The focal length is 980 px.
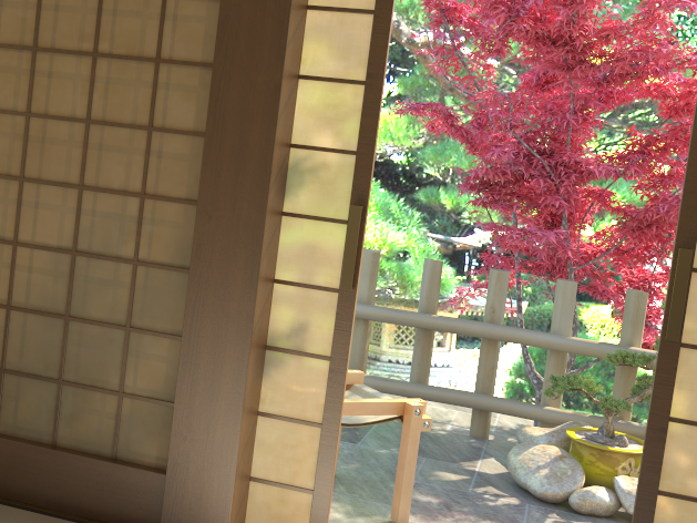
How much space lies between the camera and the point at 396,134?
9.47 m

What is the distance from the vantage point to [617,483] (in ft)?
16.1

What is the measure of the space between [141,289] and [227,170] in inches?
23.0

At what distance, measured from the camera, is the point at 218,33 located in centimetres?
339

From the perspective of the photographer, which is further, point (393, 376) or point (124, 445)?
point (393, 376)

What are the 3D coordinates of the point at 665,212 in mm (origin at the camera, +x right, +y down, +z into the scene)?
(1903, -300, 6065)

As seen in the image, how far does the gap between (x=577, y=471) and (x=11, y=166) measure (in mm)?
3120

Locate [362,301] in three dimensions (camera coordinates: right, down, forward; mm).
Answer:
(87, 252, 6189)

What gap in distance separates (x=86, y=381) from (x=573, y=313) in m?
3.26

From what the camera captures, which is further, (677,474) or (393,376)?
(393,376)

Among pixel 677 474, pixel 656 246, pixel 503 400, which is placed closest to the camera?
pixel 677 474

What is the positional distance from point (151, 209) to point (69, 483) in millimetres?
1085

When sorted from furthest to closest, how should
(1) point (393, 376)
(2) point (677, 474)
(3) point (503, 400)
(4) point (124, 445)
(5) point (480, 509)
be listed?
(1) point (393, 376) → (3) point (503, 400) → (5) point (480, 509) → (4) point (124, 445) → (2) point (677, 474)

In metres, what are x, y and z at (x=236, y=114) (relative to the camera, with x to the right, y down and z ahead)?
(-0.39, -0.51, 3.39)

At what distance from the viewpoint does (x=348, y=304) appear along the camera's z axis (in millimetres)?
3546

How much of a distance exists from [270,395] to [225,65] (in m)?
1.21

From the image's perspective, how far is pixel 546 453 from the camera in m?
5.21

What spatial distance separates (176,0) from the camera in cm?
351

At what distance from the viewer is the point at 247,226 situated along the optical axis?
3.41 m

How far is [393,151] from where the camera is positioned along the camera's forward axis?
948 centimetres

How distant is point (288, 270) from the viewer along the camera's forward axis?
11.8 feet

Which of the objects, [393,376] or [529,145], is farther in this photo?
[393,376]

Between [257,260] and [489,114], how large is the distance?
3.43 m
